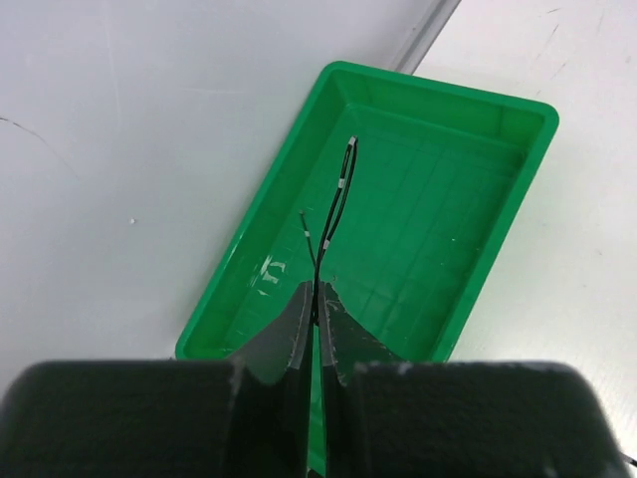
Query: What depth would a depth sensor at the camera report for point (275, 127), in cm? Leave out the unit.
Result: 43.1
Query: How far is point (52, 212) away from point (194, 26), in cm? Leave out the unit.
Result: 18.1
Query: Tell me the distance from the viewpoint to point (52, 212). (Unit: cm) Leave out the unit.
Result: 29.0
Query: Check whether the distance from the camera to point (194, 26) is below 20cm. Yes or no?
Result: No.
